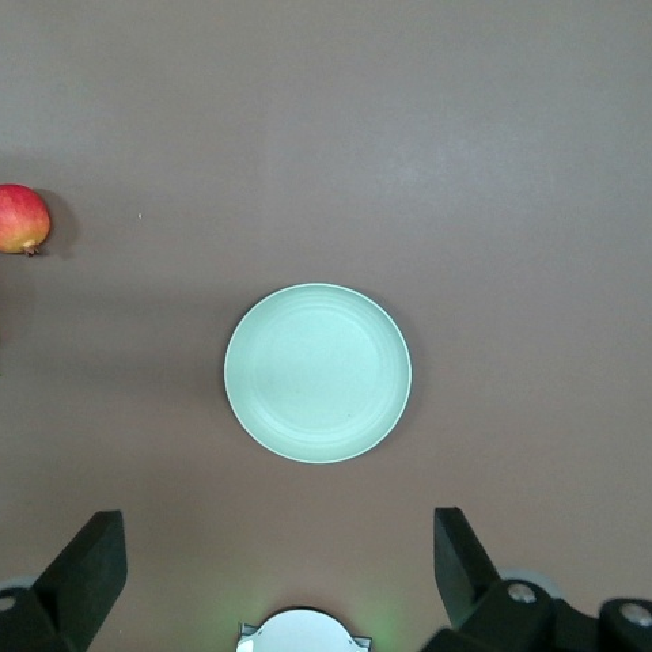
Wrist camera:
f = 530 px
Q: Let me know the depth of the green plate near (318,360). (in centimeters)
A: 64.6 centimeters
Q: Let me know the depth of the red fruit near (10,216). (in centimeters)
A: 58.7 centimeters
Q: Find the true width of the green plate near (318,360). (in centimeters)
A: 22.5 centimeters
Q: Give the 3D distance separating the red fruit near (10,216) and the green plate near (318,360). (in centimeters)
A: 38.9 centimeters
